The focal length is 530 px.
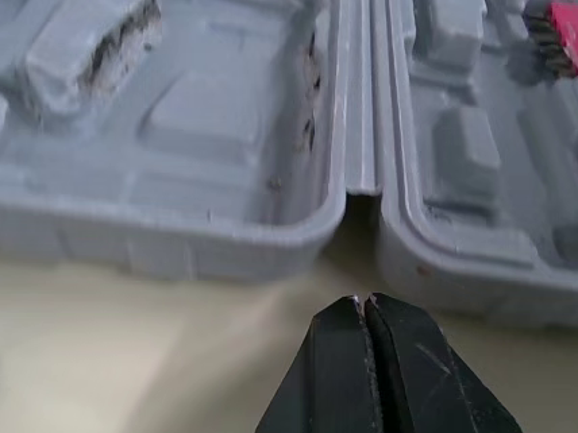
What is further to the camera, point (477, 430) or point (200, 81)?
point (200, 81)

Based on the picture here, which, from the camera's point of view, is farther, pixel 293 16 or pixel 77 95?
pixel 293 16

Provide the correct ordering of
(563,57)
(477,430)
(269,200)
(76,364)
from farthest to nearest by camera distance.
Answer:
(563,57)
(269,200)
(76,364)
(477,430)

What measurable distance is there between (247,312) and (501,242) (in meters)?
0.052

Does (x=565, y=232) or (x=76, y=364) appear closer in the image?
(x=76, y=364)

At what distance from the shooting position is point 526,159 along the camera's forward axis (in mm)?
144

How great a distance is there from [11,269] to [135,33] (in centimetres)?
7.4

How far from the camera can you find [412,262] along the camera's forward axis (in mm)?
99

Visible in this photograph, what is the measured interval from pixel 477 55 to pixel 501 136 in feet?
0.099

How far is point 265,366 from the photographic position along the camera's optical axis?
9.8 cm

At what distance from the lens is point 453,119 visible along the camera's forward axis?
0.463 ft

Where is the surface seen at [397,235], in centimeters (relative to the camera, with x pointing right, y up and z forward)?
(2.1, -0.4, 10.0)

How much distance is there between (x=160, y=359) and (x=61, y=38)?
0.275 ft

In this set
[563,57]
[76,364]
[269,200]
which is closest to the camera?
[76,364]

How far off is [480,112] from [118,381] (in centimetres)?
11.1

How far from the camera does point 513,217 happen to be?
0.424 ft

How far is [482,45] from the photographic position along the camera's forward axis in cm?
17.8

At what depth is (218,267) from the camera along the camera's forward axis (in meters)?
0.100

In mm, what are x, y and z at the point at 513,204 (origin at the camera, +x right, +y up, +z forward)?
(57, 3, 132)

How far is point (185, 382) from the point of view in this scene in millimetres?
96

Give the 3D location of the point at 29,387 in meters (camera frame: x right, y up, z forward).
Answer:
(-0.046, -0.031, 0.095)

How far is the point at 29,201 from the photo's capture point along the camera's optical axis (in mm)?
93

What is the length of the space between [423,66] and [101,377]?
123 mm
